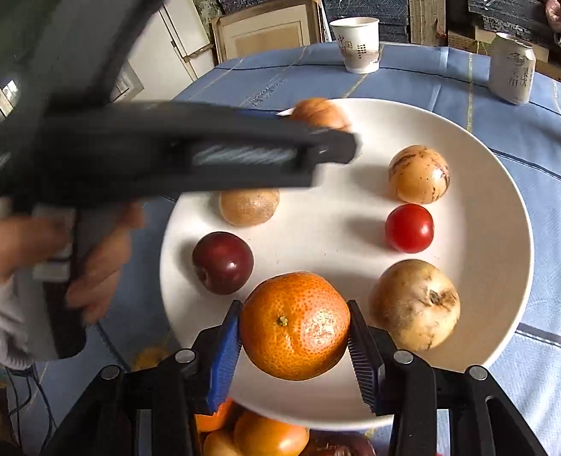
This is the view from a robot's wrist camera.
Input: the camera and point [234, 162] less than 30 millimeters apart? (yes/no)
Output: No
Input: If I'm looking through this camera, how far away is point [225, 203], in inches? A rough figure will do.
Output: Roughly 7 inches
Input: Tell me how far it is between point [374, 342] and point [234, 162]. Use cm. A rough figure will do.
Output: Roughly 7 centimeters
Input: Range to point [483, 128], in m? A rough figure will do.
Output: Roughly 0.20 meters
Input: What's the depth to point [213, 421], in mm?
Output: Roughly 110 millimeters
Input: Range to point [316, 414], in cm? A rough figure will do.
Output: Roughly 10 centimeters
